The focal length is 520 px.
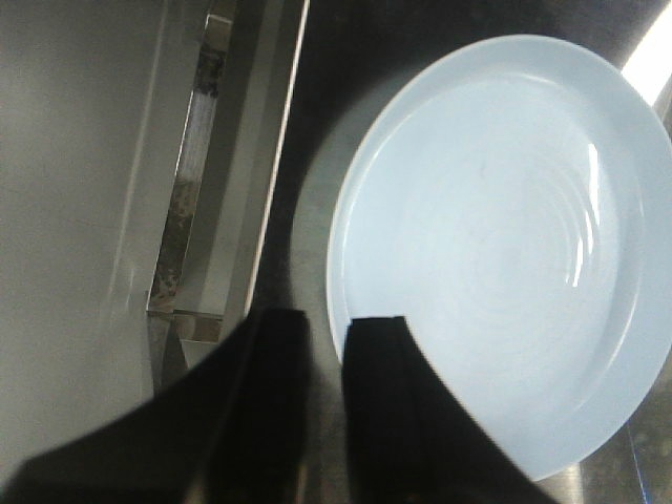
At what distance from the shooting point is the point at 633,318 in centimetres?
24.8

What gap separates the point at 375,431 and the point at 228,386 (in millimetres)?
24

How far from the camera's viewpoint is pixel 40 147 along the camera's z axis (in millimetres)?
864

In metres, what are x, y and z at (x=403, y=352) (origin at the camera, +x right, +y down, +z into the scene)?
(0.015, 0.023, 0.095)

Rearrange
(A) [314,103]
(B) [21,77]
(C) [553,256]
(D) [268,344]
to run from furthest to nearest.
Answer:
(B) [21,77], (C) [553,256], (A) [314,103], (D) [268,344]

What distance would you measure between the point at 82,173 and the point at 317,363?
79.9cm

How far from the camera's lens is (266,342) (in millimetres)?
95

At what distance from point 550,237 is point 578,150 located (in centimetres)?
4.2

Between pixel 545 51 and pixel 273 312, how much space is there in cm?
16.9

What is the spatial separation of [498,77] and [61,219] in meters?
0.845

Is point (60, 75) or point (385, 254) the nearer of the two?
point (385, 254)

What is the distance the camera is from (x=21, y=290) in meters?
0.869

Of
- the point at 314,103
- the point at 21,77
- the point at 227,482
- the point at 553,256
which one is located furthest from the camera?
the point at 21,77

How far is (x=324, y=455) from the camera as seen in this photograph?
0.224 meters

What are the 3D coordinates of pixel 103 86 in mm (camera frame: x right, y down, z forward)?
(-369, -240, 879)

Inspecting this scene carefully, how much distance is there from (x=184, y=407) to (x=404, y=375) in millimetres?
36

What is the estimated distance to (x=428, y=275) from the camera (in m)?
0.218

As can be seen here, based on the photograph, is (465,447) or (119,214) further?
(119,214)

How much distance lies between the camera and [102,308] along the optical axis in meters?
0.912

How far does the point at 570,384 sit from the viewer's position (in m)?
0.243

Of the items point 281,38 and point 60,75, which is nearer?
point 281,38

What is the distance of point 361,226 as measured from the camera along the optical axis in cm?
20.6

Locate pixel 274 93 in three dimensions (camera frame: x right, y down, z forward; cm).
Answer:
(-1.8, -5.2, 19.9)
